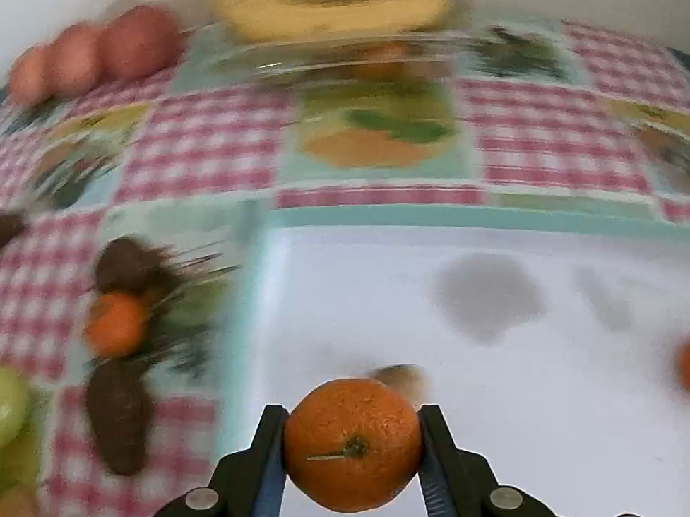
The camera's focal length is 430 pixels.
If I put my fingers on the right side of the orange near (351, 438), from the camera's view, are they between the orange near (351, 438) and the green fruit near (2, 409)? no
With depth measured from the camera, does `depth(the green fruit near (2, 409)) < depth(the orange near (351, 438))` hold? no
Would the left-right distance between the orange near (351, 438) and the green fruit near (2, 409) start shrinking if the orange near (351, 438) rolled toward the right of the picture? no
